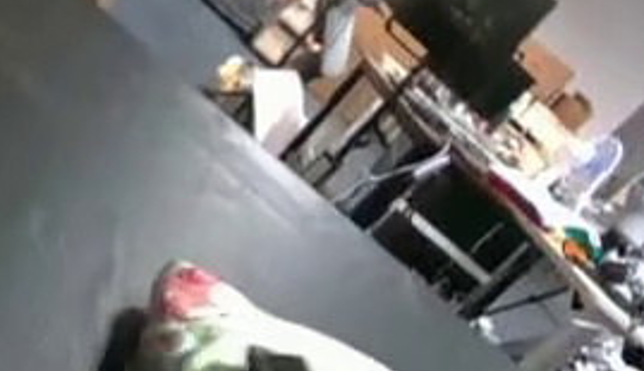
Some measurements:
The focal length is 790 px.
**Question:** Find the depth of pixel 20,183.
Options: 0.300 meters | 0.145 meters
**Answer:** 0.300 meters

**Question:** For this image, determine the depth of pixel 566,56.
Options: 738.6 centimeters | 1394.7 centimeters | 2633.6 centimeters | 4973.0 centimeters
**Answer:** 738.6 centimeters

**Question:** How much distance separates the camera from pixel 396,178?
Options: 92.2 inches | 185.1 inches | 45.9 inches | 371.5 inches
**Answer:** 92.2 inches

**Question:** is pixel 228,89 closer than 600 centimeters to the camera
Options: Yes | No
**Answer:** Yes

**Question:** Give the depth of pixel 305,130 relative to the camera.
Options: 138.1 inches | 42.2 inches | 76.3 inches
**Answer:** 138.1 inches

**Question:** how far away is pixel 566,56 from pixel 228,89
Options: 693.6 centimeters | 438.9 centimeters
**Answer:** 438.9 centimeters

